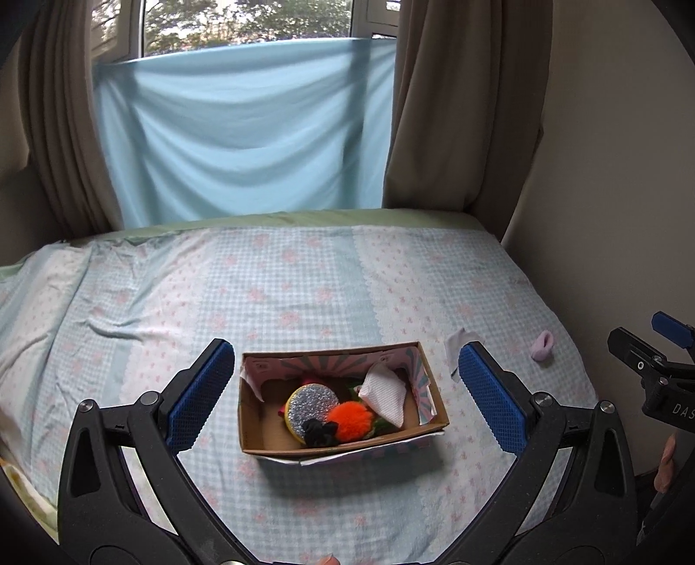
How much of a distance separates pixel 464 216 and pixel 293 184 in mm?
702

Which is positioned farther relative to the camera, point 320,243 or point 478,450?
point 320,243

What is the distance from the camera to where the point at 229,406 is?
1.360 feet

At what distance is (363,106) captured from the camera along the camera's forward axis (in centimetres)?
88.6

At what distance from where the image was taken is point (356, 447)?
1.018 feet

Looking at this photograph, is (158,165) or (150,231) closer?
(150,231)

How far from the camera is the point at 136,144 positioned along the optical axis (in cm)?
75.5

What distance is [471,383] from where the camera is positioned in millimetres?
93

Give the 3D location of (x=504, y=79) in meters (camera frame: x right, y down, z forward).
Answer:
(0.542, -0.648, 0.631)

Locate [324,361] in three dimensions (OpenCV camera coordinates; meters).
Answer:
(-0.040, 0.163, 0.440)

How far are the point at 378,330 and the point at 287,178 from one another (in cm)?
74.3

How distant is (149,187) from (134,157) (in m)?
0.157

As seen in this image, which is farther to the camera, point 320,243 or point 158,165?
point 158,165

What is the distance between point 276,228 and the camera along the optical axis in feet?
2.640

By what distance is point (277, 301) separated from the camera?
610 mm

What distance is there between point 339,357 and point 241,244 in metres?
0.485

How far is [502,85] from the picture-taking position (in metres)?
0.649

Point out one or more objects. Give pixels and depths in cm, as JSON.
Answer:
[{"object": "orange pompom", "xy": [349, 421], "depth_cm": 36.4}, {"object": "cardboard box", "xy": [427, 428], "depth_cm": 34.0}, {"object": "glittery round sponge", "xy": [310, 406], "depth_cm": 38.1}, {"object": "small pink roll", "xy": [543, 346], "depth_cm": 48.8}]
